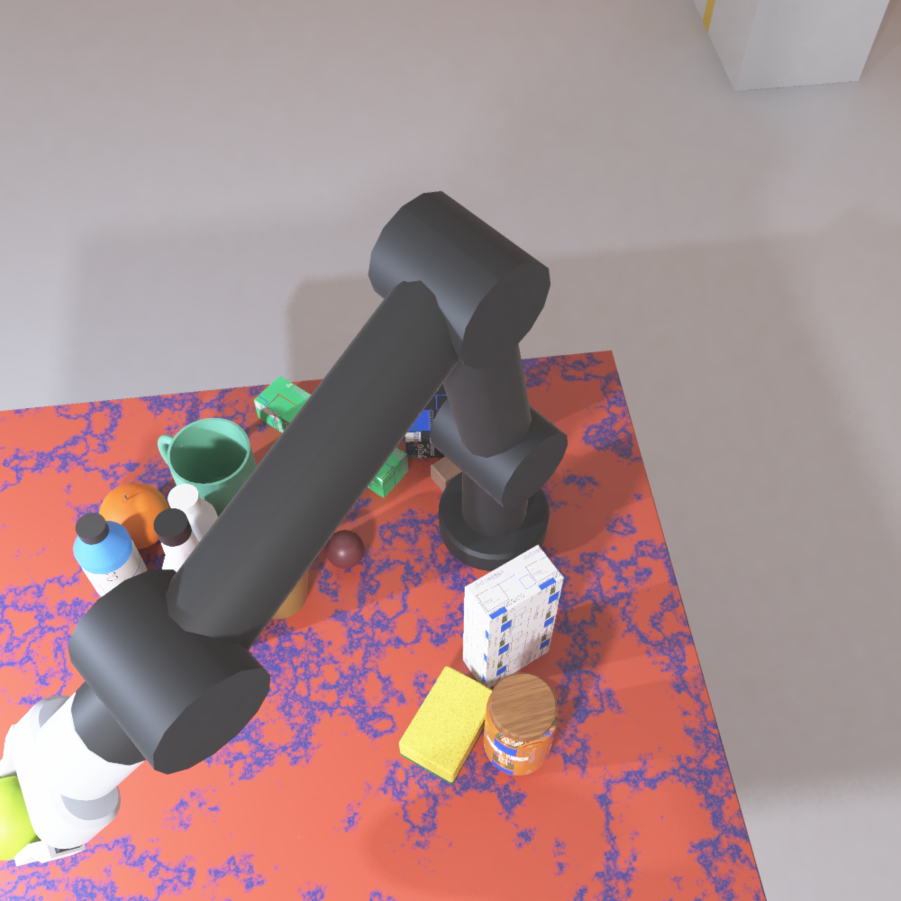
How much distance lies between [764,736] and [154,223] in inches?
69.34

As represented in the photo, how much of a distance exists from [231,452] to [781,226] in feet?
5.654

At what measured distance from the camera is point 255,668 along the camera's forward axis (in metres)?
0.669

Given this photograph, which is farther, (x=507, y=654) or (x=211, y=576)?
(x=507, y=654)

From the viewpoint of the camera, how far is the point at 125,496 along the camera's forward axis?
108.6 centimetres

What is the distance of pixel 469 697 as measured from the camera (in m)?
1.002

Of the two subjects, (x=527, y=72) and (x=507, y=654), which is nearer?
(x=507, y=654)

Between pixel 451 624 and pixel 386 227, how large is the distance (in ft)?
1.610

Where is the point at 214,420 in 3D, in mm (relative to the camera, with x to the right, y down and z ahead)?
(-256, -33, 1097)

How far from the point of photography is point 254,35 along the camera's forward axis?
2.844 metres

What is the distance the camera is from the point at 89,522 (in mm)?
1010

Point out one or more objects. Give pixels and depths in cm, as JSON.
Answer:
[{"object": "box", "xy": [510, 616], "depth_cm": 92.2}, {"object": "block", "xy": [443, 472], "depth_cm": 115.9}]

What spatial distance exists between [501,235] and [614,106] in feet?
6.896

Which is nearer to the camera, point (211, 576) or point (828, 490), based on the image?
point (211, 576)

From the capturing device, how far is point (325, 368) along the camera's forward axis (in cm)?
216.7

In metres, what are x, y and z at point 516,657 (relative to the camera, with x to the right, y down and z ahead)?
(0.067, 0.209, 1.019)

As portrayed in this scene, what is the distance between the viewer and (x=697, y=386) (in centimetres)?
213.9

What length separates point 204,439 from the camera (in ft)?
3.677
